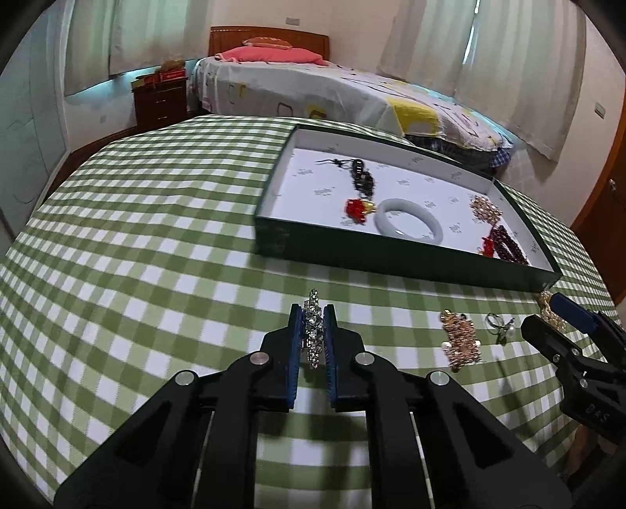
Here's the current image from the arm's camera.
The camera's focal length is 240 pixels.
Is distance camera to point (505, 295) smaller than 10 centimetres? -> No.
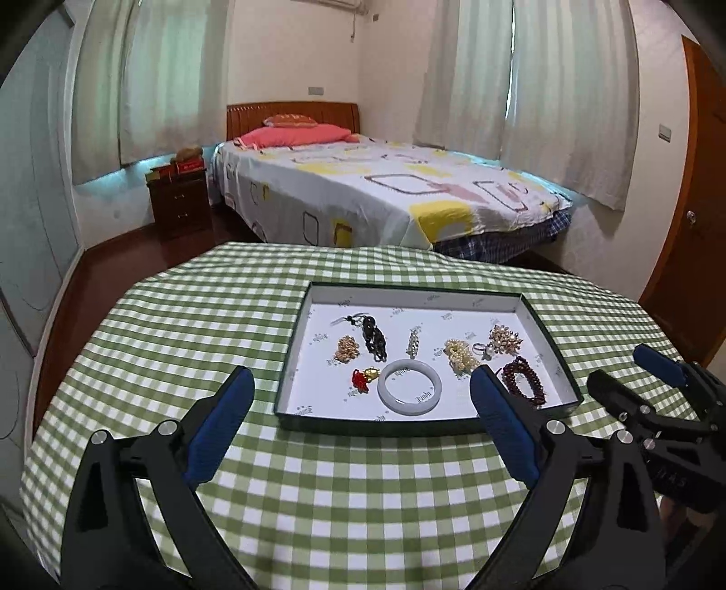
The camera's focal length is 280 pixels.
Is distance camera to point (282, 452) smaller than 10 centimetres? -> No.
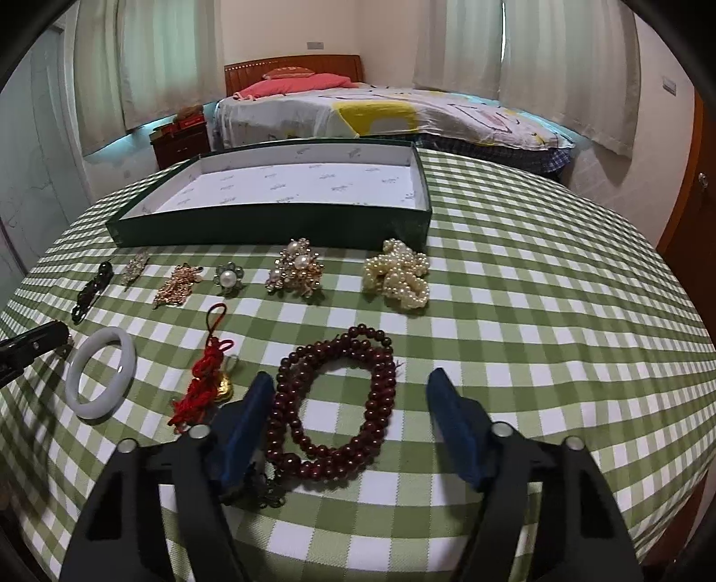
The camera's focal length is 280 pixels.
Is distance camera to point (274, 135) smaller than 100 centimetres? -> Yes.
